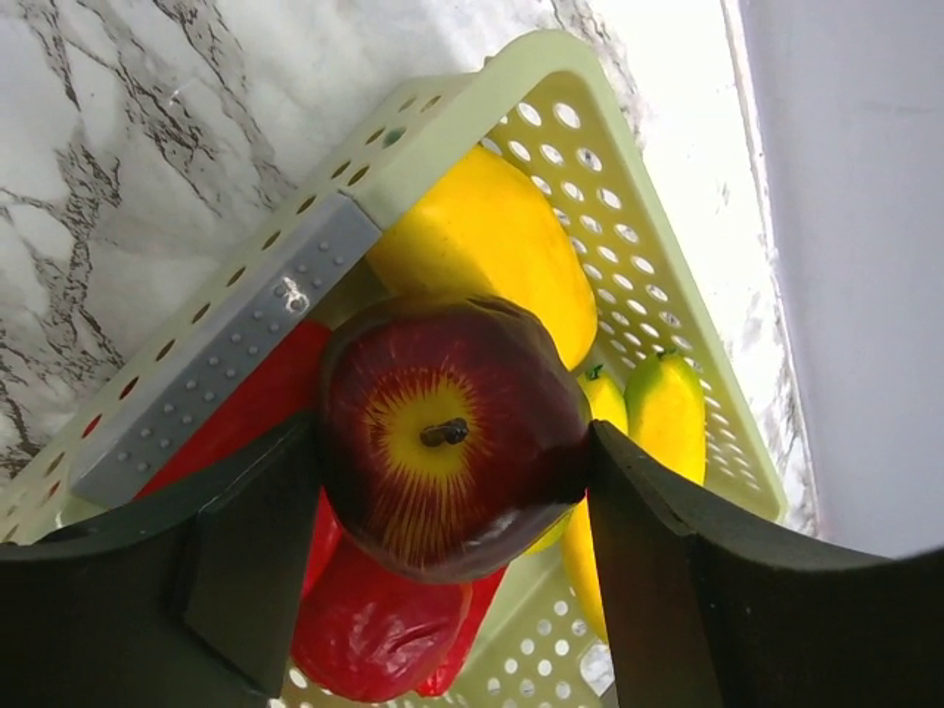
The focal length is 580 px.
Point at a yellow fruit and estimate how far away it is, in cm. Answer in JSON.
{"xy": [480, 244], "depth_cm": 16.8}
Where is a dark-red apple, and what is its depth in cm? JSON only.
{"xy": [444, 428], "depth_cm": 11.7}
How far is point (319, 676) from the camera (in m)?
0.071
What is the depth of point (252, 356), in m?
0.118
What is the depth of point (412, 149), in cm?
11.9
